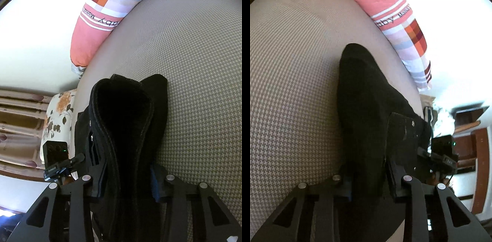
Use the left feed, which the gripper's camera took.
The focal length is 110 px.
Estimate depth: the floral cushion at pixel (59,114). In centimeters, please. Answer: 77.0 centimeters
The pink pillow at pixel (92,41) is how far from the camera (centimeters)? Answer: 37.2 centimeters
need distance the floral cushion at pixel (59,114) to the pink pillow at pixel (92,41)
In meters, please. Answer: 0.589 meters
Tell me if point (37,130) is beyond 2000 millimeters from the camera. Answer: nope
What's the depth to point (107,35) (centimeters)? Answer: 34.7 centimeters
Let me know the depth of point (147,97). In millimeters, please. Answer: 101 millimeters
